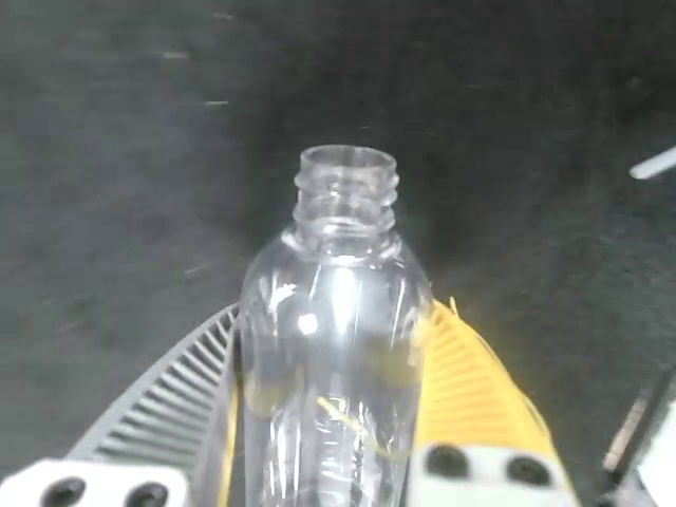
Along the viewing direction, how far away is the point at 464,236? Answer in cm. Just the number.
=> 13.2
Depth to the point at 474,425, please. Answer in cm. Just the number.
=> 9.0
Depth of the point at 96,202 from the viewer? Answer in cm. Just the number.
=> 13.2
Let me know the depth of the point at 582,308. Answer in cm. Just the number.
=> 14.0
Compute the depth of the point at 30,135 in camera coordinates. Answer in cm. Just the number.
=> 12.4
Measure the point at 96,202 to the point at 482,67, straight line. Answer in cm. Just the number.
=> 10.5
Does the point at 235,130 sit beyond the 5 centimeters mark from the camera? Answer yes or no.
=> yes
